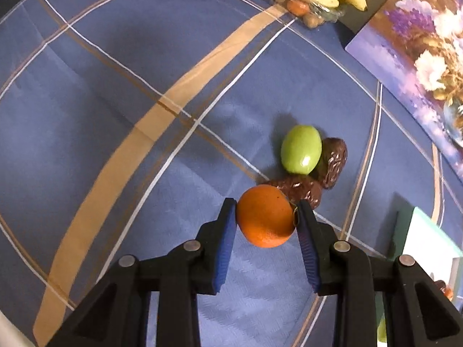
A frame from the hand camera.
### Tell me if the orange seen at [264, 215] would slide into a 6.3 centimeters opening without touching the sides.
Yes

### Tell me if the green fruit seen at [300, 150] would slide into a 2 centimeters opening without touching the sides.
No

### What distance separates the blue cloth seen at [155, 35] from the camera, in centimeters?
About 21.6 centimeters from the camera.

